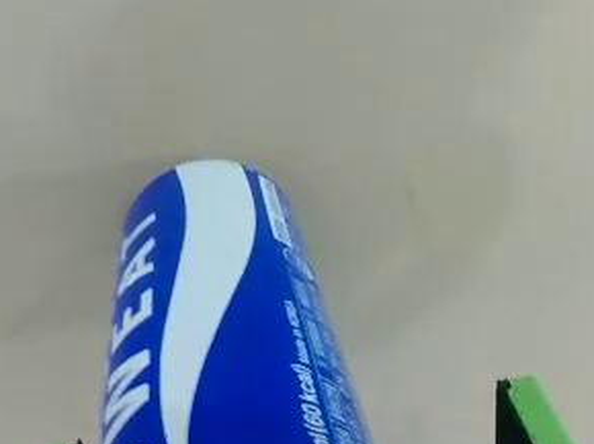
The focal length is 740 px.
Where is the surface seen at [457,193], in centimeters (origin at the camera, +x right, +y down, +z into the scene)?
(5.0, -0.9, 22.7)

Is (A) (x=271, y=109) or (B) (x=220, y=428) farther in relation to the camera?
(A) (x=271, y=109)

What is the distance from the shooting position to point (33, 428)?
0.795 ft

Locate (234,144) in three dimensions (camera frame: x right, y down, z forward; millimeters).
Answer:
(-17, -22, 208)

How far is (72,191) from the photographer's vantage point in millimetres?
206

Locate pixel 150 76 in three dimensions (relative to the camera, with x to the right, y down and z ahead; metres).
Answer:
(-0.039, -0.039, 0.195)

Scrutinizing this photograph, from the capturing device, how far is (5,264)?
213 millimetres

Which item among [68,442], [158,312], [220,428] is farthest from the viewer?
[68,442]

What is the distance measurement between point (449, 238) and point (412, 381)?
0.189ft

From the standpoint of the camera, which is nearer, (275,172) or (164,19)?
(164,19)

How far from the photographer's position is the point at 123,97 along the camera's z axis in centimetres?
19.6

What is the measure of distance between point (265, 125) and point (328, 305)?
2.57 inches

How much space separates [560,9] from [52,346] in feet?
0.62

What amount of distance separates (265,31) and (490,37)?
66 mm

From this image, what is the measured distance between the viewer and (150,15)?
0.19 metres

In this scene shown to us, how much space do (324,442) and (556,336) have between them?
0.17 metres

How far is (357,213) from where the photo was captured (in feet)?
0.74

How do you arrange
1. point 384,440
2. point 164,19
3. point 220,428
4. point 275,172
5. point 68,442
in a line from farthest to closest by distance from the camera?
point 384,440, point 68,442, point 275,172, point 164,19, point 220,428

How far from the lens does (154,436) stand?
11.5 cm

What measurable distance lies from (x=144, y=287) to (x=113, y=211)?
58 millimetres

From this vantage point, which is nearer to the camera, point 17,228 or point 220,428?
point 220,428

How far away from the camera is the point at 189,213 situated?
17.9cm

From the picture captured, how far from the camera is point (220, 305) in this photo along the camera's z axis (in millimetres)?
145
